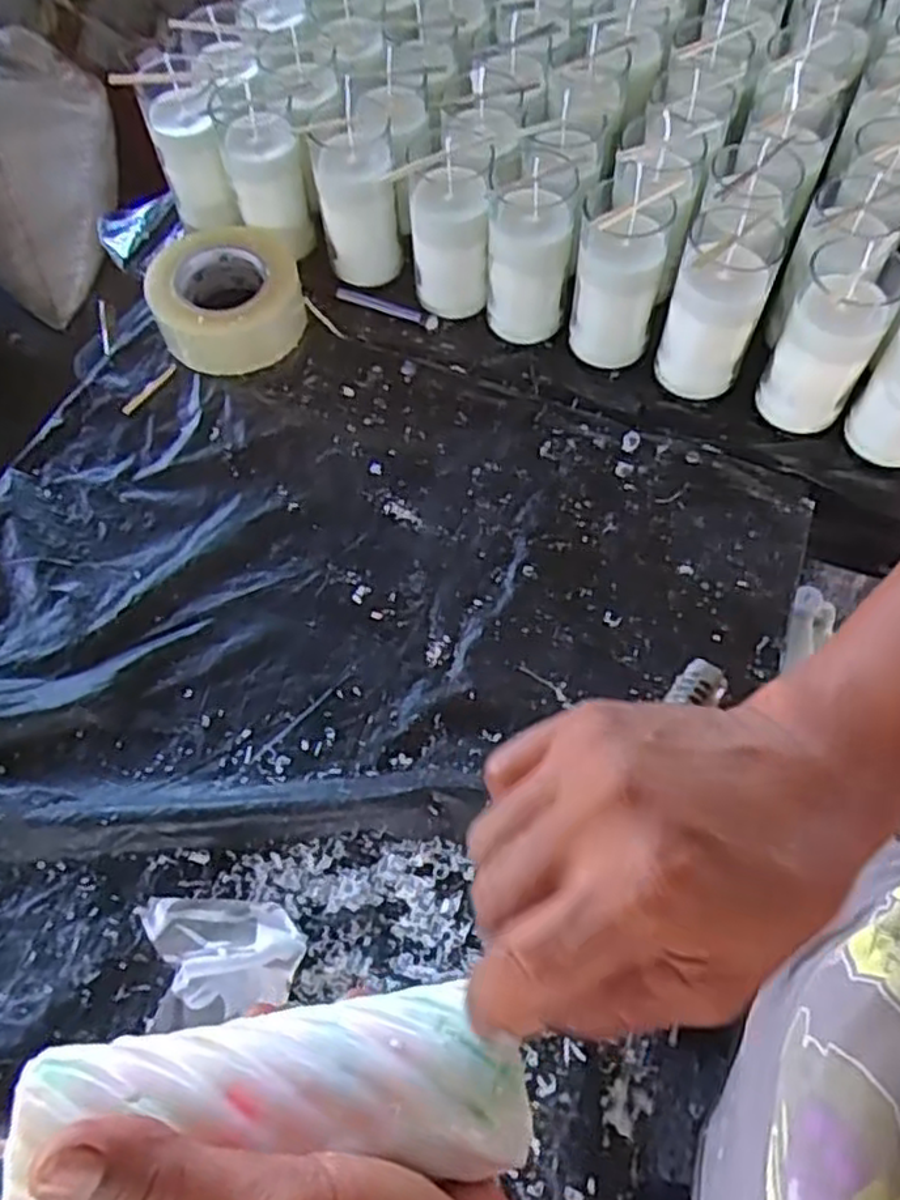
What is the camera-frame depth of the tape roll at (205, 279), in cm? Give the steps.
Edge pixels: (146, 301), (304, 302)
True size across the view ≈ 13.8 cm
Size in pixels = sqrt((304 - 146)^2 + (302 - 301)^2) = 158 px
Focal length ≈ 840 px
Depth = focal length * true size / size in pixels = 840 * 13.8 / 158 = 73.4 cm
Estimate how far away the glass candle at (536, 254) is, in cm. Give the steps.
Edge pixels: (533, 175), (527, 346)
True size across the view ≈ 13.6 cm
Size in pixels = sqrt((533 - 527)^2 + (346 - 175)^2) = 171 px
Depth = focal length * true size / size in pixels = 840 * 13.6 / 171 = 66.8 cm
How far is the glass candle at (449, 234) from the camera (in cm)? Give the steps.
Edge pixels: (450, 166), (450, 321)
True size across the view ≈ 12.8 cm
Size in pixels = 321 - 166 = 155 px
Depth = focal length * true size / size in pixels = 840 * 12.8 / 155 = 69.4 cm
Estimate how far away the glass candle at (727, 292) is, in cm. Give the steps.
Edge pixels: (751, 207), (686, 400)
True size across the view ≈ 15.6 cm
Size in pixels = sqrt((751 - 686)^2 + (400 - 207)^2) = 204 px
Depth = focal length * true size / size in pixels = 840 * 15.6 / 204 = 64.2 cm
